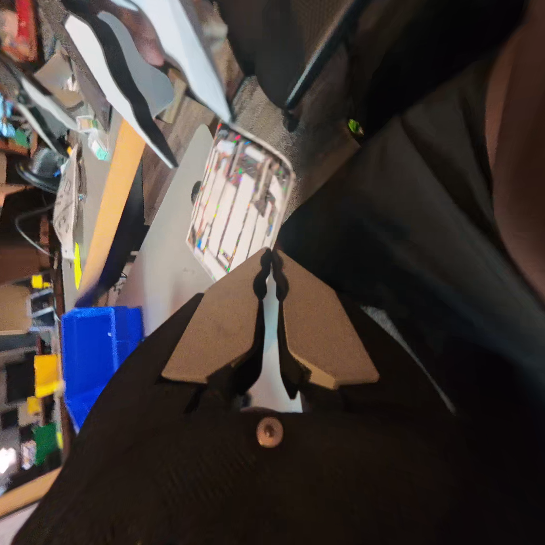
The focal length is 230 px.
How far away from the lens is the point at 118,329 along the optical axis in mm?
425

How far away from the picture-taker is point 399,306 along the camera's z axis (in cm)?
22.8

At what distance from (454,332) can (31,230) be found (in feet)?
3.360

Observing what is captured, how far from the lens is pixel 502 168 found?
0.157 meters

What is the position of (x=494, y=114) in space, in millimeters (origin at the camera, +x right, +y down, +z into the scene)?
(166, -118, 171)

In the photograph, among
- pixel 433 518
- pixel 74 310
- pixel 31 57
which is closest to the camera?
pixel 433 518

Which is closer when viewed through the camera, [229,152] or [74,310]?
[229,152]

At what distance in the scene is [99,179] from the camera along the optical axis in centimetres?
34.4

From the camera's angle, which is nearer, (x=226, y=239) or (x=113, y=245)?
(x=226, y=239)

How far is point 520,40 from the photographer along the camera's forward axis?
0.158 metres

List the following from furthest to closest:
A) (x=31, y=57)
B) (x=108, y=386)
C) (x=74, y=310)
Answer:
1. (x=31, y=57)
2. (x=74, y=310)
3. (x=108, y=386)

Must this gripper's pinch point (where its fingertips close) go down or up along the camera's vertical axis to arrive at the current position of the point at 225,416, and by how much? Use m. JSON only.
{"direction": "down", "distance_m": 0.048}

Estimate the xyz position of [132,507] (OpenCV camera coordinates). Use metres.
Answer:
(-0.025, 0.041, 0.040)

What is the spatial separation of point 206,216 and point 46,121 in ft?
1.488

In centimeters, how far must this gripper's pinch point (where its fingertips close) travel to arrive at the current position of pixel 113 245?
44.2

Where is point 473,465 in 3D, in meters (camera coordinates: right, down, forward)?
(0.044, 0.042, 0.050)

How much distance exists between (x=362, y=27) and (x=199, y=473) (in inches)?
29.51

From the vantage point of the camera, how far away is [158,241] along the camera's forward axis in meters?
0.398

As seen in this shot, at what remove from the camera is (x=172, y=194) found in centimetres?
35.4

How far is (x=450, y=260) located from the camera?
18.9 centimetres

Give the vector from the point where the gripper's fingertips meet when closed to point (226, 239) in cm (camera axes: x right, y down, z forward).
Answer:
(-5.0, -2.1, 10.1)

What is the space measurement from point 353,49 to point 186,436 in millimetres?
646

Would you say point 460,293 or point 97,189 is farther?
point 97,189

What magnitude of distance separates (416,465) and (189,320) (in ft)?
0.238

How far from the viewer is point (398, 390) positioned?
0.061 metres

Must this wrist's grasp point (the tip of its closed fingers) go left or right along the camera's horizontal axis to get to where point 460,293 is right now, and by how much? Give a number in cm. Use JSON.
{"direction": "right", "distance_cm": 15.4}

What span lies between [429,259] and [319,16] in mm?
205
